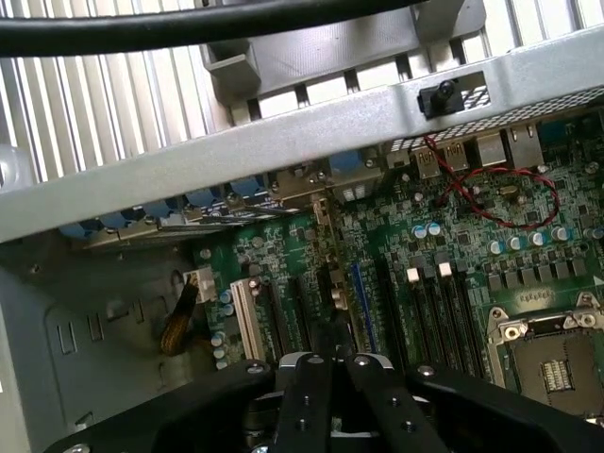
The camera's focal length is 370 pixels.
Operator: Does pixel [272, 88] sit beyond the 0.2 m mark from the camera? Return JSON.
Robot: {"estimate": true}
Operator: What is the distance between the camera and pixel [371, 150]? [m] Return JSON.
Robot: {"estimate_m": 0.149}
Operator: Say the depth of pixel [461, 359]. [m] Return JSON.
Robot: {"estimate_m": 0.249}
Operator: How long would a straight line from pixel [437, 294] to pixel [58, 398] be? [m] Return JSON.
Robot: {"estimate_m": 0.218}
